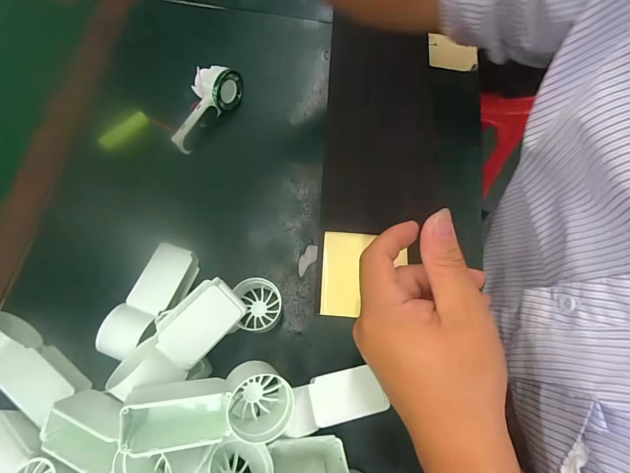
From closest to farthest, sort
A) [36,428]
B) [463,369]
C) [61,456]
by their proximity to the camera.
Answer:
[463,369]
[61,456]
[36,428]

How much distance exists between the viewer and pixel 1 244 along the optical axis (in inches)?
12.13

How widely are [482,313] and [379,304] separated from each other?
53 millimetres

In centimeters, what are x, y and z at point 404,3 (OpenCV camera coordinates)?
(7.2, -18.6, 28.4)

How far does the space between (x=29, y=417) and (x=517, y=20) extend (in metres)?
0.444

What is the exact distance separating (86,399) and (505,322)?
326mm

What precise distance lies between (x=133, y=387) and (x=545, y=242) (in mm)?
296

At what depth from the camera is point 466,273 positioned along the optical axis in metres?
0.191

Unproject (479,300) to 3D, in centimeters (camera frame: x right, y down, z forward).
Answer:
(8.7, 3.4, 18.7)

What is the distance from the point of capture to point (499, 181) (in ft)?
2.968

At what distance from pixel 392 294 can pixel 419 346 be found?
31 mm

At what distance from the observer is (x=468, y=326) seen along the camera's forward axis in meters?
0.182

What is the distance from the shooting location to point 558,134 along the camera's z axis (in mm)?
240

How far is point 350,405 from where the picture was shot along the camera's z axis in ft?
0.834

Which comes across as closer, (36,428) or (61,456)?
(61,456)

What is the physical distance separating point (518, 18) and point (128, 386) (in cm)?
35.9

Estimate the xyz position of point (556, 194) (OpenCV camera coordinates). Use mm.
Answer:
(172, -30, 253)

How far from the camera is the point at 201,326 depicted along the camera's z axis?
233 millimetres

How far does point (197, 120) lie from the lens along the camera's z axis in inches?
13.08

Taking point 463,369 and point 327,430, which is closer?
point 463,369

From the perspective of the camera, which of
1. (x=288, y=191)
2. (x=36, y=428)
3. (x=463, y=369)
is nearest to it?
(x=463, y=369)

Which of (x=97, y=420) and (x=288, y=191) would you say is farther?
(x=288, y=191)

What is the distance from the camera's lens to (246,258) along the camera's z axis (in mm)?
314
